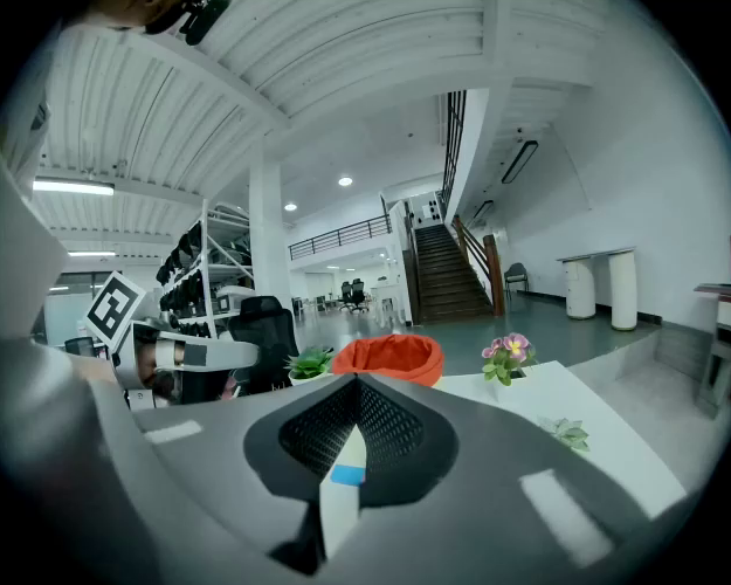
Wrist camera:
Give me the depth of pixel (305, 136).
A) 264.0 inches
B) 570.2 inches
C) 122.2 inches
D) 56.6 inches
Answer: D
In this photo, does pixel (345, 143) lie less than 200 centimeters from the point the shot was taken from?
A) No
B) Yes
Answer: A
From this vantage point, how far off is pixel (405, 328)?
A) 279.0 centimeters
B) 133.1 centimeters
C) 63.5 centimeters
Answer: A
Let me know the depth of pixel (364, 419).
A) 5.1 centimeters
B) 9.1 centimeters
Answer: B
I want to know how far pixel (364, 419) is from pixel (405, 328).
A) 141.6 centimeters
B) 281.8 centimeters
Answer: B
